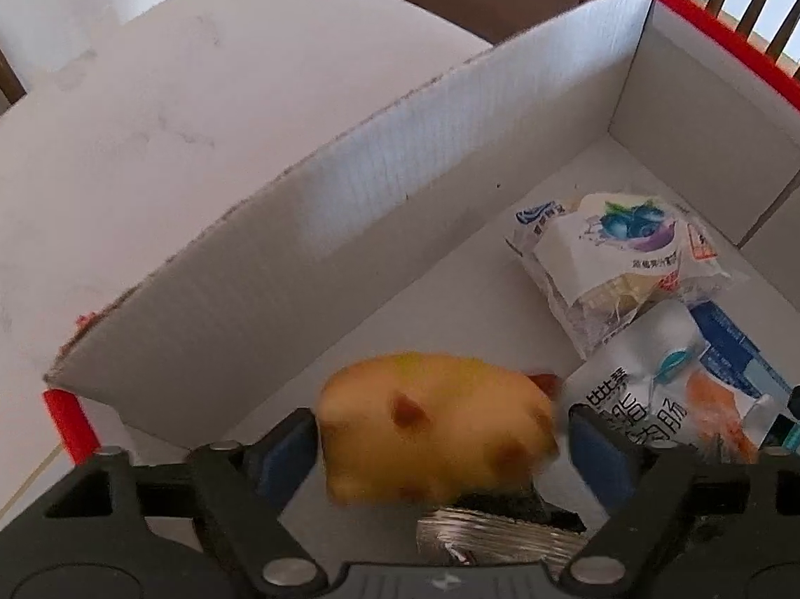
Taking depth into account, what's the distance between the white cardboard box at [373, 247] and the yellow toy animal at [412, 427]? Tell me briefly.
8.7 centimetres or so.
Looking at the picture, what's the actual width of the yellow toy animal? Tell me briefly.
About 3.9 centimetres, judging by the image.
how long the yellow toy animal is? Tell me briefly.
Looks like 6.0 centimetres.
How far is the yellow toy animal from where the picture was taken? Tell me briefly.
Looks like 12.5 centimetres.
